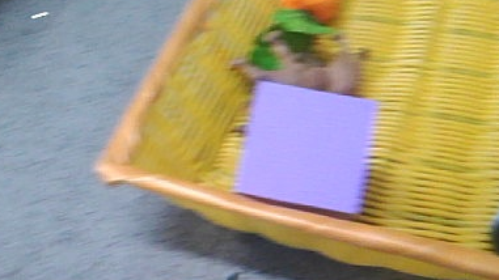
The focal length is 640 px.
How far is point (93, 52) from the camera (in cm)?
48.8
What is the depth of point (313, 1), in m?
0.455
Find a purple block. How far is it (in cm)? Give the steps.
Pixel: (308, 138)
Edge pixels: (247, 136), (365, 158)
Span in pixels = √((365 - 247)² + (158 - 136)²) = 120 px
Actual span ≈ 5.8 cm
Depth = focal length × actual span / span in pixels = 640 × 5.8 / 120 = 30.9 cm
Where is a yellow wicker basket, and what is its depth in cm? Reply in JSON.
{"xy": [468, 71], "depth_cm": 45.0}
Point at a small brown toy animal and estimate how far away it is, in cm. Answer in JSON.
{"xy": [301, 71], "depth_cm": 40.4}
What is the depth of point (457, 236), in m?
0.361
